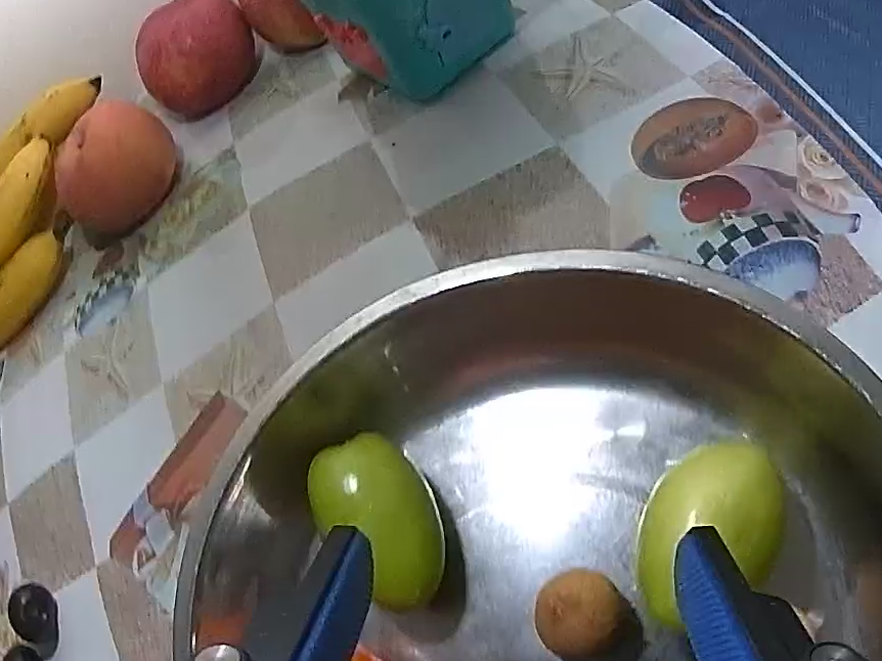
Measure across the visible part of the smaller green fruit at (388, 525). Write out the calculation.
Real size ≈ 5.1 cm
Edges: (328, 448), (437, 588)
Apparent size = √((437 − 328)² + (588 − 448)²) = 177 px
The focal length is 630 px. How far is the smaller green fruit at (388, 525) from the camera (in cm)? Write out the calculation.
Distance from the camera = focal length × real size ÷ apparent size = 630 × 5.1 ÷ 177 = 18.2 cm
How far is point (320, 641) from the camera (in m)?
0.081
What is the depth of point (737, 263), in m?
0.203
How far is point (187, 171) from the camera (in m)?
0.298
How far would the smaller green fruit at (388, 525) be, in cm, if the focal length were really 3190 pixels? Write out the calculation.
Distance from the camera = focal length × real size ÷ apparent size = 3190 × 5.1 ÷ 177 = 91.9 cm
